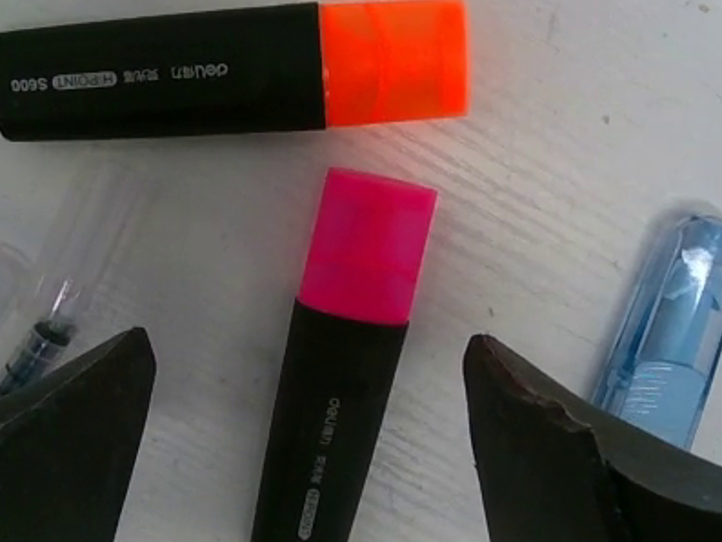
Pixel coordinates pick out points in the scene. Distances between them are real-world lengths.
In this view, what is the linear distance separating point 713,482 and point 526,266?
0.106 meters

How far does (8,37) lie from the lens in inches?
5.96

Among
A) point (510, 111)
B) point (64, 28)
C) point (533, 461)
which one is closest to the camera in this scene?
point (533, 461)

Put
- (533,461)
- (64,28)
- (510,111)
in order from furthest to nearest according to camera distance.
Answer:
(510,111)
(64,28)
(533,461)

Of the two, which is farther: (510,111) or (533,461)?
(510,111)

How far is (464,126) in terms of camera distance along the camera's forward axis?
17.2 cm

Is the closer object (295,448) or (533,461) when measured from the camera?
(533,461)

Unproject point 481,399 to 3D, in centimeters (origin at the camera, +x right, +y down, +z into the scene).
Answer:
(2.2, 2.4, 13.4)

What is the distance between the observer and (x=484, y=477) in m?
0.131

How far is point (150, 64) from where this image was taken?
0.492 feet

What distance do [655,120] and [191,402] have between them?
0.135 meters

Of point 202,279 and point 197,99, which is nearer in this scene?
point 197,99

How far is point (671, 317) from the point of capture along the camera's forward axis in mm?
176

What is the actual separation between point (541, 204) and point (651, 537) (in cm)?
12.1

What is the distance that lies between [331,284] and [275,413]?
3.7cm

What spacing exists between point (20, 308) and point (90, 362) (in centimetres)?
6.1

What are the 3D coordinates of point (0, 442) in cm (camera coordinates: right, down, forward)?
(-4.5, 2.1, 8.6)

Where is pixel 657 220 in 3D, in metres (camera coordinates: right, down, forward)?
(0.075, -0.013, 0.182)

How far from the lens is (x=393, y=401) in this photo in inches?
7.26

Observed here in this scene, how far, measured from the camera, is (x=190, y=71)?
15.0 cm

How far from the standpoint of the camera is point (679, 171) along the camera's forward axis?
0.180 metres

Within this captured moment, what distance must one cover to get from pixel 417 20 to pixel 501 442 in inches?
3.52

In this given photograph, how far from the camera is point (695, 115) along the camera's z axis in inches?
6.97
